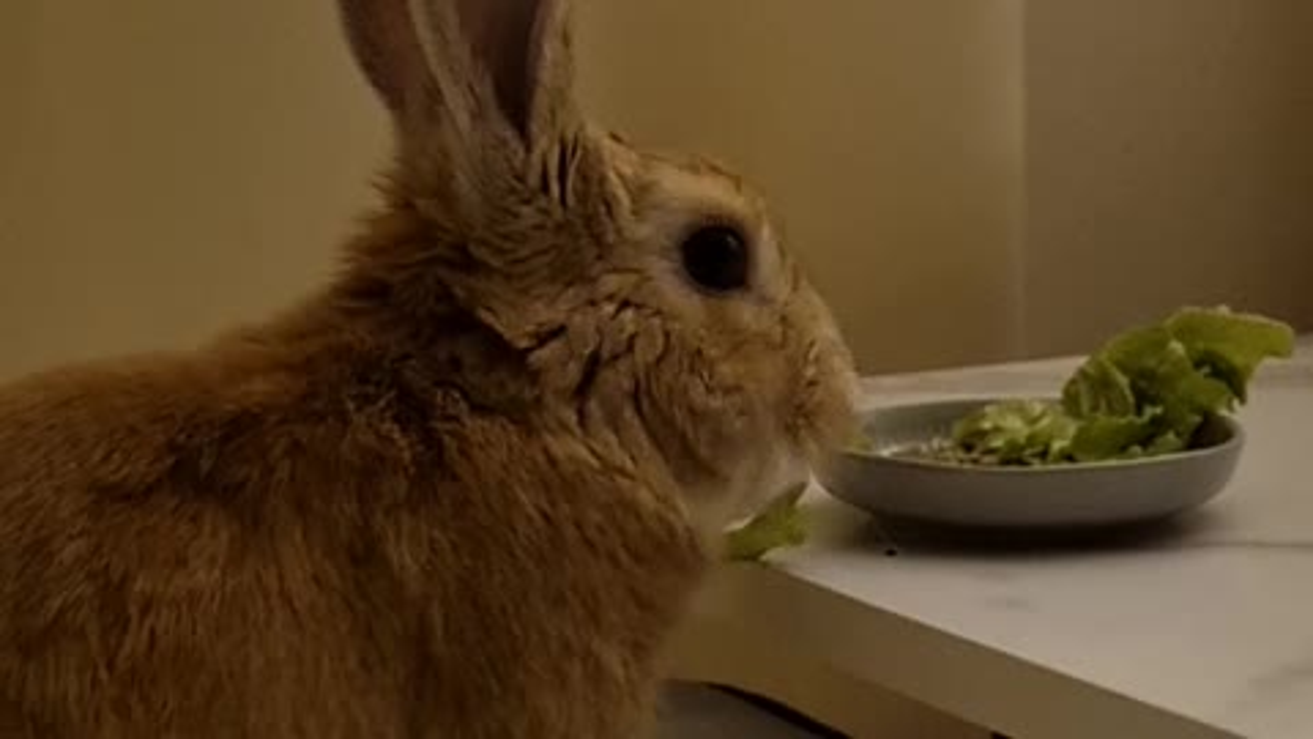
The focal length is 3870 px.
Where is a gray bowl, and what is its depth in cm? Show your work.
Pixel: (1021, 483)
Edge pixels: (819, 472), (1224, 488)
Span in the image = sqrt((1224 - 819)**2 + (488 - 472)**2) = 405 px
Actual span ~ 13.1 cm
Distance from the camera = focal length * actual span / span in the image = 3870 * 13.1 / 405 = 125.2 cm
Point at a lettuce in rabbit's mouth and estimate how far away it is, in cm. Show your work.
Pixel: (770, 526)
Edge pixels: (728, 559), (805, 491)
Span in the image = sqrt((805 - 728)**2 + (559 - 491)**2) = 103 px
Actual span ~ 3.3 cm
Distance from the camera = focal length * actual span / span in the image = 3870 * 3.3 / 103 = 124.0 cm
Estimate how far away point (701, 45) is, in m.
1.622
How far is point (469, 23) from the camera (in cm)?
108.1
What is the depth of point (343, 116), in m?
1.588
